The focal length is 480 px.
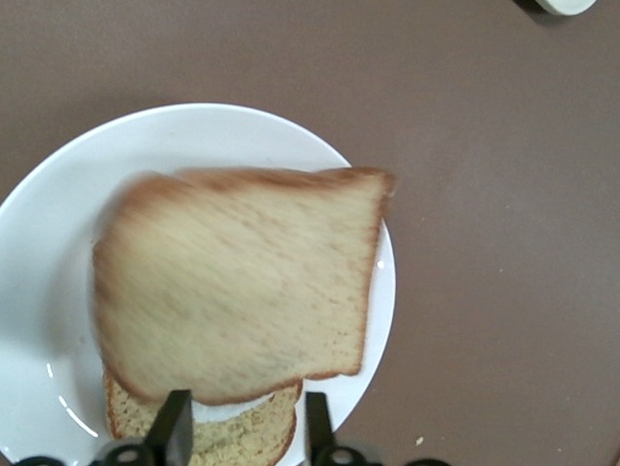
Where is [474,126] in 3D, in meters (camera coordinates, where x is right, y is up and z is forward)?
(0.112, 0.072, 0.331)

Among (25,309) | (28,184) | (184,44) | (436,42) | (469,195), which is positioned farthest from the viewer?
(469,195)

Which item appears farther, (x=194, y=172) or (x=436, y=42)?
(x=436, y=42)

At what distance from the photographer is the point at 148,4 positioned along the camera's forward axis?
22.5 cm

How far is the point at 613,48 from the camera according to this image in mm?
372

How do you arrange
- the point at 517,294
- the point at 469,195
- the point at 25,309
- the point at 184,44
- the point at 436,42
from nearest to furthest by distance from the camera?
the point at 25,309 < the point at 184,44 < the point at 436,42 < the point at 469,195 < the point at 517,294

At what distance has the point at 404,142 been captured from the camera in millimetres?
309

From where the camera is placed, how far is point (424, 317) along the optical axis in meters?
0.352

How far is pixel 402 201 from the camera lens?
0.319m

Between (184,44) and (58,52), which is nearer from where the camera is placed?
(58,52)

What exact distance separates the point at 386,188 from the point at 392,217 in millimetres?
88

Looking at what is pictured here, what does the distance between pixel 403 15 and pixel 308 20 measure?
0.063m

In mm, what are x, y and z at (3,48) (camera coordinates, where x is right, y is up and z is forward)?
(-135, 82, 202)

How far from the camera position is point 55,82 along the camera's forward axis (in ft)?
0.703

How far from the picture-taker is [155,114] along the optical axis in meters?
0.206

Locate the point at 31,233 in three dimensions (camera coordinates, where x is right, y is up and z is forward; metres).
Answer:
(-0.120, 0.000, 0.197)

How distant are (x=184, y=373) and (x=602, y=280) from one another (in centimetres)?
39.4

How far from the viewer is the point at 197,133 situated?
0.220 metres

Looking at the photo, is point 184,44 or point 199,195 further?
point 184,44

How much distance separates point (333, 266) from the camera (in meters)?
0.229

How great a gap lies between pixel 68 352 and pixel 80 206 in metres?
0.078

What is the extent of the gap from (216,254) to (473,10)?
9.14 inches

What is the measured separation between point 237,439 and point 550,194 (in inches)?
11.68
